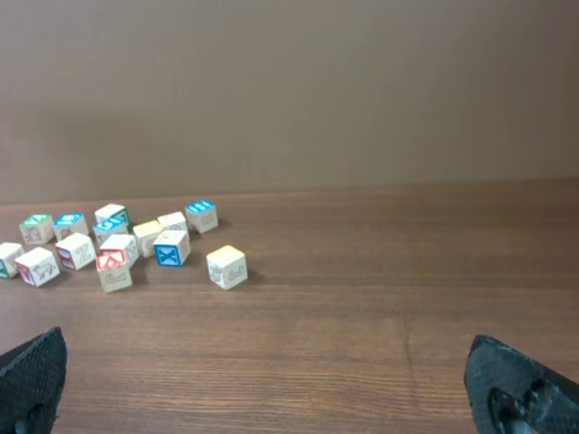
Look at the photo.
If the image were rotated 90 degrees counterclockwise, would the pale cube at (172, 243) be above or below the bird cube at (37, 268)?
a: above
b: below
a
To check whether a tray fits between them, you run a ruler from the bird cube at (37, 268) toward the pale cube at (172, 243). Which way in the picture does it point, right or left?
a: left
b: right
b
